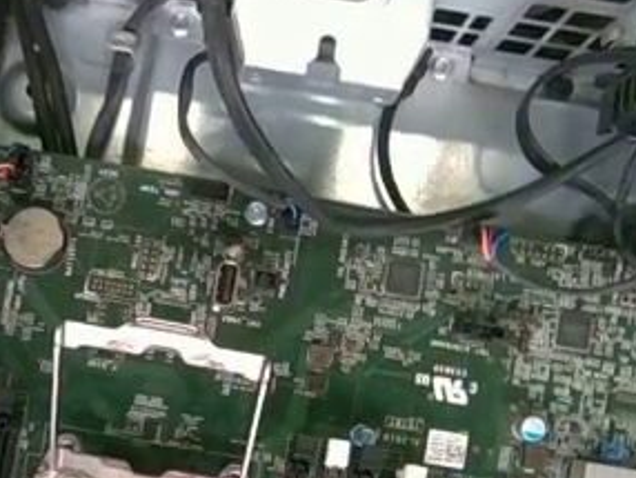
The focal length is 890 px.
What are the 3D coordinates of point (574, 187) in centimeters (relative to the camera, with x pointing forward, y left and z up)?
(30.8, -8.3, 1.6)

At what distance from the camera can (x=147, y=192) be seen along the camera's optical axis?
0.294 m

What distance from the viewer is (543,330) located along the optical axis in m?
0.304

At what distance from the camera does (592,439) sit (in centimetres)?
29.9

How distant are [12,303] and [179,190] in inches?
2.65

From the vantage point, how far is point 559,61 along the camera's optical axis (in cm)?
32.6

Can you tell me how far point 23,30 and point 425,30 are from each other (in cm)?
15.1

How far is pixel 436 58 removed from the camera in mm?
328

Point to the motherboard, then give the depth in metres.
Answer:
(499, 350), 0.301 metres

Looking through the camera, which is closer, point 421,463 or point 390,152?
point 421,463

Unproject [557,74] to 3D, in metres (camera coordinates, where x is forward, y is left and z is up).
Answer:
(0.330, -0.081, 0.056)

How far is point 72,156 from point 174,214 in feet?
0.131

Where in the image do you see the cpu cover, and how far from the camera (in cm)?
(154, 341), 28.5 cm

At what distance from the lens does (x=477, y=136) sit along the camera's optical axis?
32.7 cm

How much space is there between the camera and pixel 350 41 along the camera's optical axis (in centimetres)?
22.5

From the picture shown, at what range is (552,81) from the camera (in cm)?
33.5

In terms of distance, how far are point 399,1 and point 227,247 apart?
0.101m

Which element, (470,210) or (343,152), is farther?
(343,152)

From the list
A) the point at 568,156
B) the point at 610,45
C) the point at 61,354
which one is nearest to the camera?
the point at 61,354
